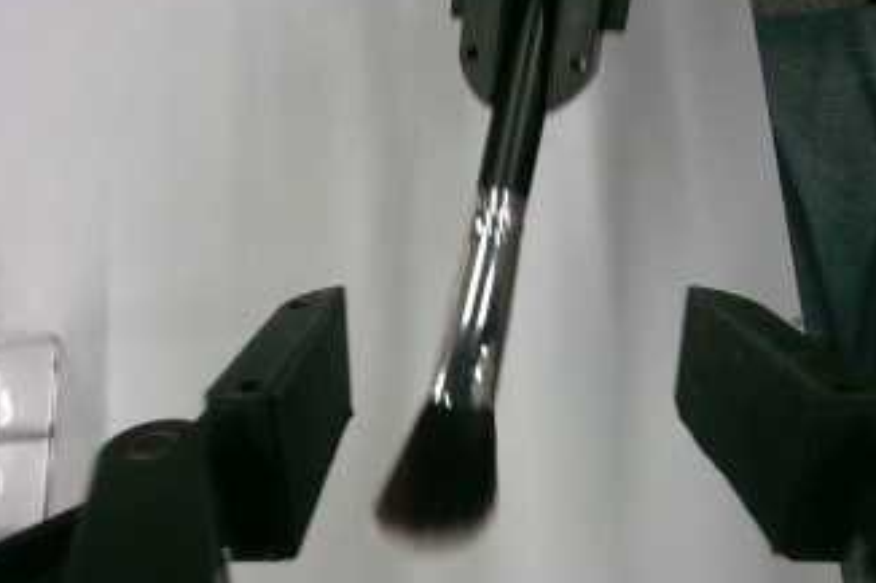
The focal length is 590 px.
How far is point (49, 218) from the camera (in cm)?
26.6
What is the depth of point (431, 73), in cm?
24.2
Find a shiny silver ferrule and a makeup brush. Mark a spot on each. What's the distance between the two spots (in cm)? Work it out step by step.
Shiny silver ferrule: pixel (466, 380), depth ~ 12.7 cm
Makeup brush: pixel (436, 498), depth ~ 12.5 cm
Gap across the image ~ 2.6 cm
Depth gap = 12.7 - 12.5 = 0.2 cm
Straight-line distance = sqrt(gap across the image**2 + depth gap**2) = sqrt(2.6**2 + 0.2**2) = 2.6 cm
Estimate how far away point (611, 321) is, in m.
0.215
